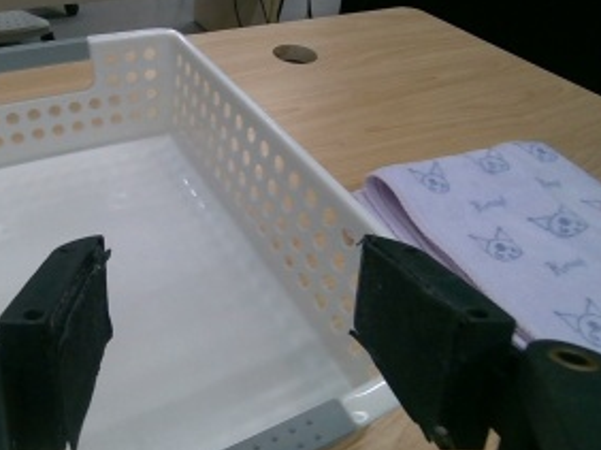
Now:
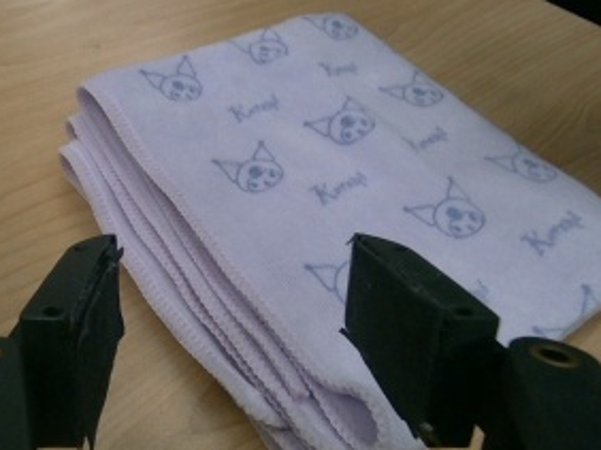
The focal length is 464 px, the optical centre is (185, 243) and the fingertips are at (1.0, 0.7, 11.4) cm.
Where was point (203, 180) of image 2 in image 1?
[466, 247]
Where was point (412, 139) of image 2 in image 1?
out of view
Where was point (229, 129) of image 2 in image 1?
[473, 215]
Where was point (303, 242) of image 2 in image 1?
[549, 297]
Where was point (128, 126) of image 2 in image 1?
[412, 205]
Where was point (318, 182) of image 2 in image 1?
[549, 260]
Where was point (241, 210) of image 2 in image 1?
[497, 270]
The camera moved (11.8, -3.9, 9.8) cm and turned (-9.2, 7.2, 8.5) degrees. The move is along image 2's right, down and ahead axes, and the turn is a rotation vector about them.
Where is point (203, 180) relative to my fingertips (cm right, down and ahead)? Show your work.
Same point in image 1: (466, 247)
Lens distortion: small
Without the rotation = (466, 247) rotated by (9.2, -7.2, -8.5) degrees = (388, 139)
Parallax in x = 388 - 203 = 185 px
Pixels from centre = 388 - 185 = 203 px
Depth = (focal length * move right - pixels from centre * move ahead) / parallax = (464 * 11.8 - 203 * 9.8) / 185 = (5475.2 - 1989.4) / 185 = 3485.8 / 185 = 18.8 cm
Right of the camera = (x - centre x) * depth / focal length = (203 - 185) * 18.8 / 464 = 0.7 cm
Down from the camera = (y - centre y) * depth / focal length = (180 - 243) * 18.8 / 464 = -2.6 cm
Offset = (right, down, depth) - fingertips = (0.7, -2.6, 18.8) - (1.0, 0.7, 11.4) = (-0.3, -3.3, 7.4) cm
Between the fingers? no
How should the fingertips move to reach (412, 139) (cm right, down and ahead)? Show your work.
Same point in image 1: out of view, so can't triangulate
Estimated depth ≈ 20.8 cm
Right of the camera = (x - centre x) * depth / focal length = (412 - 185) * 20.8 / 464 = 10.2 cm
Down from the camera = (y - centre y) * depth / focal length = (139 - 243) * 20.8 / 464 = -4.7 cm
Offset = (right, down, depth) - fingertips = (10.2, -4.7, 20.8) - (1.0, 0.7, 11.4) = (9.2, -5.4, 9.4) cm
Between the fingers? no
